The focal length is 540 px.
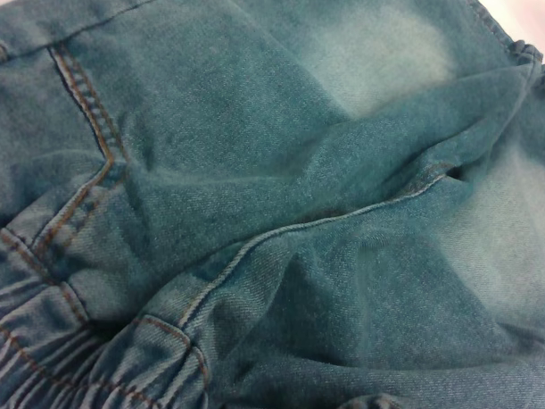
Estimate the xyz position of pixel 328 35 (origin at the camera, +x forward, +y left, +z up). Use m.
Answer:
(0.340, -0.035, 0.105)

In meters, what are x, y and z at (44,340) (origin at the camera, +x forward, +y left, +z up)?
(0.170, 0.071, -0.043)

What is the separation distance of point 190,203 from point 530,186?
260mm

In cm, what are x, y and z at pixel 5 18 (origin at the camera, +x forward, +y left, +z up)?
(22.3, 10.9, 7.6)

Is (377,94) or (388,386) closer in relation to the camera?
(388,386)

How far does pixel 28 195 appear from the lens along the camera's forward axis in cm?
18.7

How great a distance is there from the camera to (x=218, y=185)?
8.56 inches

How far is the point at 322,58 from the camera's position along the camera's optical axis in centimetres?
32.5

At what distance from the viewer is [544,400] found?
0.25 meters

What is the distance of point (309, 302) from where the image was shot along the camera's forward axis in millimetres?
218

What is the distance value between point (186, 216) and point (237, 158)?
0.05 m

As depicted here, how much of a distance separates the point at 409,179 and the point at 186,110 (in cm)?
11.6

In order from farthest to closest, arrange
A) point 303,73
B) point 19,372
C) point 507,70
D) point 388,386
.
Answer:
point 507,70
point 303,73
point 388,386
point 19,372

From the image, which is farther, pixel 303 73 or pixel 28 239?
pixel 303 73

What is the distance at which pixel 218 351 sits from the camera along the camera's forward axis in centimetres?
19.4

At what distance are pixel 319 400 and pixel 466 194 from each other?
14.2cm

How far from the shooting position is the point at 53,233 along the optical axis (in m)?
0.18

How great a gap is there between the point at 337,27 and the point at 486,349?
21.1 centimetres

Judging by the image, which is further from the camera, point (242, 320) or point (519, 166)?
point (519, 166)

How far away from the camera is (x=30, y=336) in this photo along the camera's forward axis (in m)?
0.17

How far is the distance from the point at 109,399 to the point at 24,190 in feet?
0.25

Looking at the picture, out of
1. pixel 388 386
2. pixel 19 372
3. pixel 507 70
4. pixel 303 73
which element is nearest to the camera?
pixel 19 372

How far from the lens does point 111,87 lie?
0.755 feet
